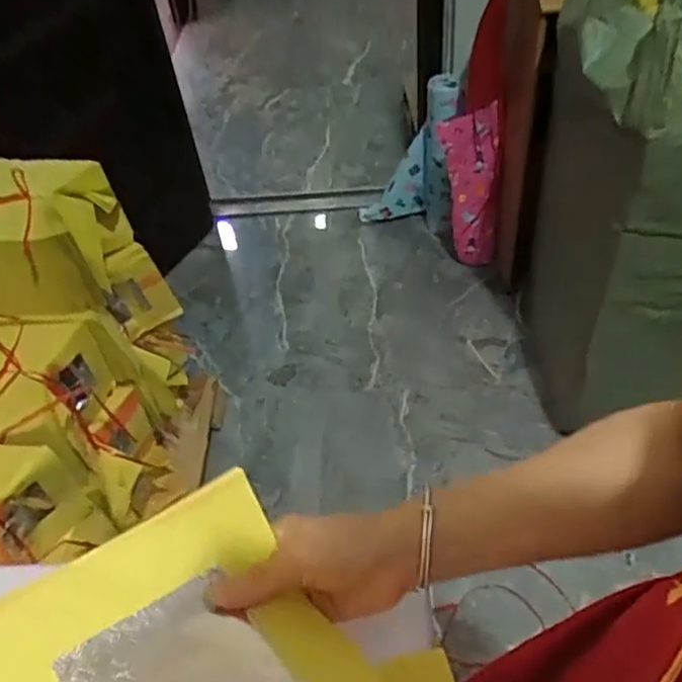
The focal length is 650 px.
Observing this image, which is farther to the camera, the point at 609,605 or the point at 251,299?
the point at 251,299

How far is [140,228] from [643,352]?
6.531 ft

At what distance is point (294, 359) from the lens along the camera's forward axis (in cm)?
183.3

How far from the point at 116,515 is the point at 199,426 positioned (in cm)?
43.4

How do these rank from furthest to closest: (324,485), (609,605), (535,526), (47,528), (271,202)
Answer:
1. (271,202)
2. (324,485)
3. (47,528)
4. (609,605)
5. (535,526)

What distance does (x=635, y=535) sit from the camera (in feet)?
1.189

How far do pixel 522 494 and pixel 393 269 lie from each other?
168.0 cm

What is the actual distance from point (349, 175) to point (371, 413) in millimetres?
1053

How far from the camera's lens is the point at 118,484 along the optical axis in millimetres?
1111

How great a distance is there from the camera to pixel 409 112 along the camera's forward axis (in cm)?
265.5

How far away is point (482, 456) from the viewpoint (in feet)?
5.107

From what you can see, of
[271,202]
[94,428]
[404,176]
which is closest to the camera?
[94,428]

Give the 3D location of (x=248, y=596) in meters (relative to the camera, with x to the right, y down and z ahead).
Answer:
(-0.053, 0.148, 0.376)

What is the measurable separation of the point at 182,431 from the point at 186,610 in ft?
3.882

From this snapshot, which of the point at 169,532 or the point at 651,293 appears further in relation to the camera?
the point at 651,293

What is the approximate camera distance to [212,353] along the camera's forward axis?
6.105ft

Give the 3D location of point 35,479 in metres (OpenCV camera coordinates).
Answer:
(-0.437, 0.198, 0.936)

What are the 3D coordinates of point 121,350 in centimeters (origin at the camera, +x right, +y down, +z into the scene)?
(-39.9, 1.8, 119.2)

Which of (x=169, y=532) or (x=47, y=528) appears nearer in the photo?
(x=169, y=532)

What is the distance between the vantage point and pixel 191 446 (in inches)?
58.37

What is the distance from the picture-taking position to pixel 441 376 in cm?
175.9

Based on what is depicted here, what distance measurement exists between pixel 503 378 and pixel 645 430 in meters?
1.402

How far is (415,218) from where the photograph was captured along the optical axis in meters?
2.197
